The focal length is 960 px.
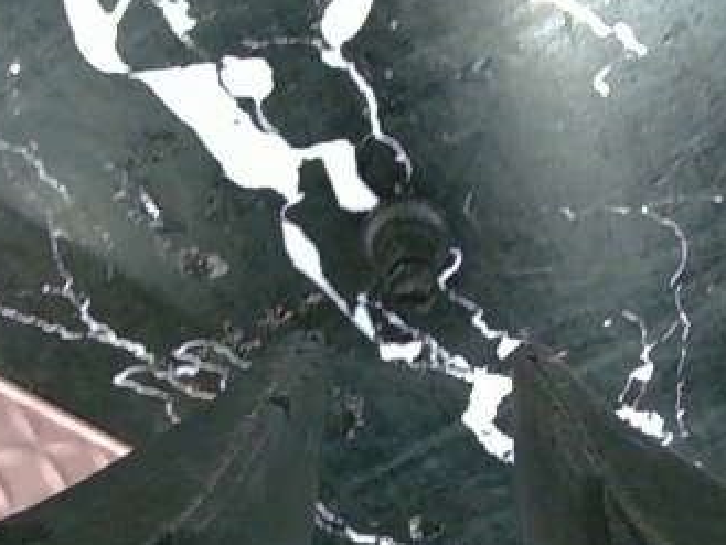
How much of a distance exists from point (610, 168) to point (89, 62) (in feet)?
0.289

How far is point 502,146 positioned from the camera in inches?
6.34

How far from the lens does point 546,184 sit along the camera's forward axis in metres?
0.165

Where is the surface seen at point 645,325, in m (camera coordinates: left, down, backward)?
(-0.054, 0.010, -0.180)

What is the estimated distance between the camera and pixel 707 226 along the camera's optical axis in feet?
0.556

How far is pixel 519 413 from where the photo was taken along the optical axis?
0.438 ft

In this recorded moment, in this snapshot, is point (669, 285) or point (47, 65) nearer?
point (47, 65)

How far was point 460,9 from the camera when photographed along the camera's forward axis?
149 millimetres

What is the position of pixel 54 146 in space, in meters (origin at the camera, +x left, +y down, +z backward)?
(0.050, -0.021, -0.160)

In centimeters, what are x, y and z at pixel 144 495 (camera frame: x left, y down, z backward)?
(1.9, 2.0, -8.7)

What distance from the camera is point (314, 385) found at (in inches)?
5.24

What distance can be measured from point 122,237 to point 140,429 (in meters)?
0.042

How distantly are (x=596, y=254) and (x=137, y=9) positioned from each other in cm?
8.9

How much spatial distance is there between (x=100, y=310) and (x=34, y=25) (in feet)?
0.171

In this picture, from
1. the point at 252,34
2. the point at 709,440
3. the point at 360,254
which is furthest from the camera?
the point at 709,440

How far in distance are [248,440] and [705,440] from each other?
126mm

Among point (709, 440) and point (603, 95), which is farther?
point (709, 440)

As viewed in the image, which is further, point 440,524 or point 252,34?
point 440,524

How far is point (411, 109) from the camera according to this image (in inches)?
6.20

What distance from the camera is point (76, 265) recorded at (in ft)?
0.562

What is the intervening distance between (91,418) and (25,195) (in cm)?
4.7

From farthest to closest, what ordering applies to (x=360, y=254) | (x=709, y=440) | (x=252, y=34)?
(x=709, y=440), (x=360, y=254), (x=252, y=34)

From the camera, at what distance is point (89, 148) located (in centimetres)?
16.0
